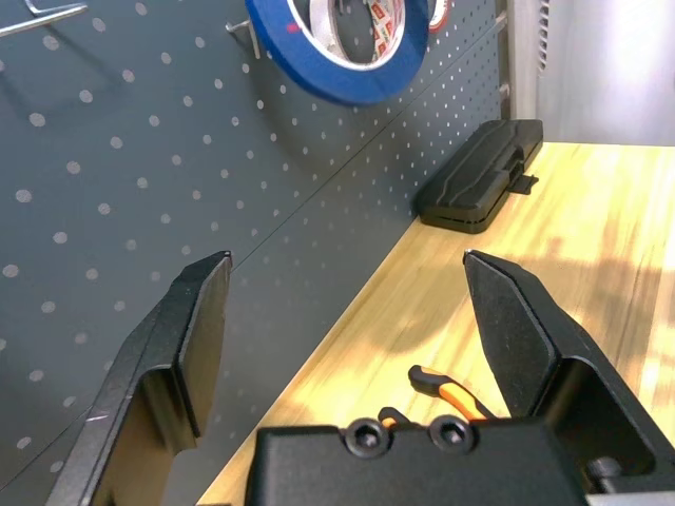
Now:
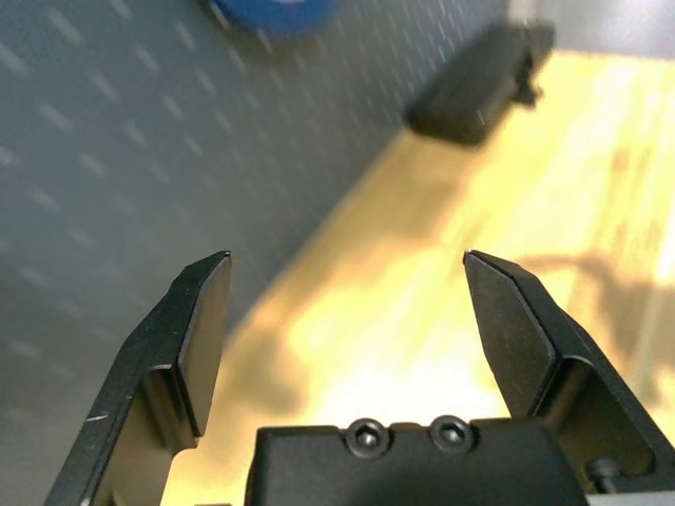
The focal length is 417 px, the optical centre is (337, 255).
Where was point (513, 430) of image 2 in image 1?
on the gripper
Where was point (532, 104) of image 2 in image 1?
[527, 190]
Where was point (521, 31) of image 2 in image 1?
[511, 129]
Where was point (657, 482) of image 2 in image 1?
on the gripper
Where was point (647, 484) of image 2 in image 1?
on the gripper
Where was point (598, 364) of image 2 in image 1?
on the gripper
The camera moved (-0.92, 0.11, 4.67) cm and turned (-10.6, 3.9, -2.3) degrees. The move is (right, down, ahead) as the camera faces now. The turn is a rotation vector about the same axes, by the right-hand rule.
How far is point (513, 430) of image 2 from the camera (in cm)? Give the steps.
In image 1: it moves with the camera, so can't triangulate
Estimated depth ≈ 6.2 cm
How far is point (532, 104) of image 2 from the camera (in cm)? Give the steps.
In image 1: (527, 190)
Lens distortion: small
Without the rotation = (527, 190) rotated by (10.6, -3.9, 2.3) degrees = (505, 118)
Disparity in x = 505 - 532 = -27 px
Pixels from centre = 505 - 337 = 168 px
Depth = (focal length * move right - pixels from centre * move ahead) / disparity = (417 * (-0.92) - 168 * 4.67) / (-27) = (-383.64 - 784.56) / (-27) = -1168.2 / (-27) = 43.3 cm
